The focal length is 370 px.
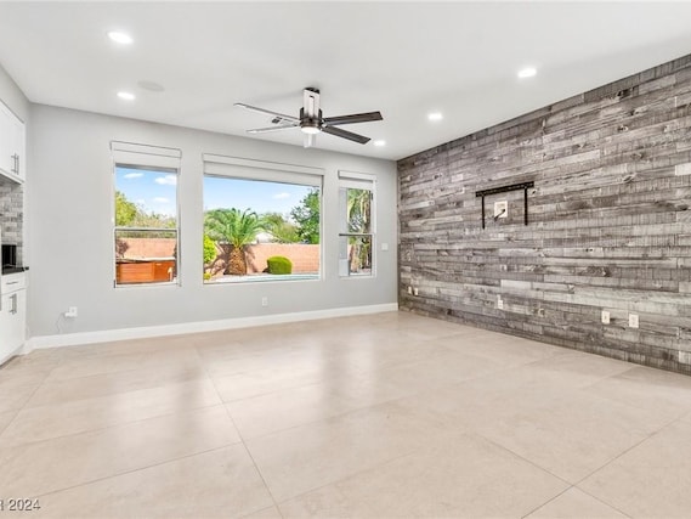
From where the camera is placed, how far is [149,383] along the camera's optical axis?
3153 millimetres

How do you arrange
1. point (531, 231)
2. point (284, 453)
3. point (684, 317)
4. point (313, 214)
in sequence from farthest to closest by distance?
point (313, 214)
point (531, 231)
point (684, 317)
point (284, 453)

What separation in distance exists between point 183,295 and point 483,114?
4.62 meters

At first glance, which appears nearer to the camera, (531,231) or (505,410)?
(505,410)

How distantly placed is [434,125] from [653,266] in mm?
3020

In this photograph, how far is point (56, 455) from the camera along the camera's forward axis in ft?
6.75

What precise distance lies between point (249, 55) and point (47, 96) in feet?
8.50

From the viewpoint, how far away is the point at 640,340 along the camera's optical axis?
3.48 metres

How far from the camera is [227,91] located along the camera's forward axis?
3.95m

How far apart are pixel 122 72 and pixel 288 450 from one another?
12.1 ft

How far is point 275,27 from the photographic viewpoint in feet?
9.30

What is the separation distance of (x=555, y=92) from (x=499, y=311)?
2.73 metres

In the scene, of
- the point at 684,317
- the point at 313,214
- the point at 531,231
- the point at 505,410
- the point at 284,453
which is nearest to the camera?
the point at 284,453

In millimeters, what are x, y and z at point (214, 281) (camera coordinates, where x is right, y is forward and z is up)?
(-1901, 5439, -319)

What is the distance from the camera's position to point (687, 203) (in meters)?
3.14

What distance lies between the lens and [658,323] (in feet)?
11.0

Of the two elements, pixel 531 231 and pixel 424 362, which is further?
pixel 531 231

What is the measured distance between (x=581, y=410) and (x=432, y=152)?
180 inches

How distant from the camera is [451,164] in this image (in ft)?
18.7

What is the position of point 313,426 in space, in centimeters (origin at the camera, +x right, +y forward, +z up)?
(-20, 233, -105)

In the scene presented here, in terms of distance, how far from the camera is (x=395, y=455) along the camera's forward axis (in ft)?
6.48

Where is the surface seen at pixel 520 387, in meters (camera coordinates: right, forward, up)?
(1.43, 2.95, -1.04)

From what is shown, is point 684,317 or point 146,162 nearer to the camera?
point 684,317
